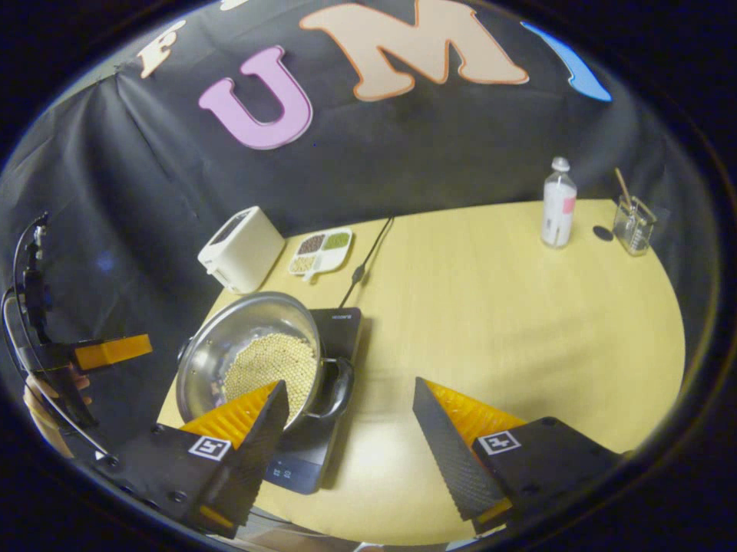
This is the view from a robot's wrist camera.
**Along the viewing direction, how far away is the wooden table at (508, 307)?
1. 6 inches
2. 13 inches
3. 3 inches**
2

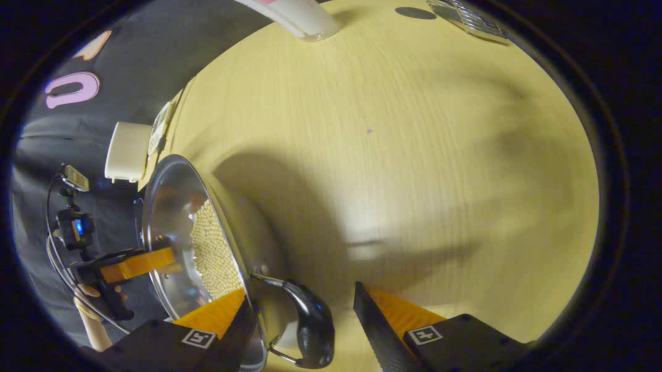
**Along the viewing direction, how far away is the surface at (338, 212)?
1. 6 inches
2. 4 inches
3. 3 inches
4. 9 inches**
1

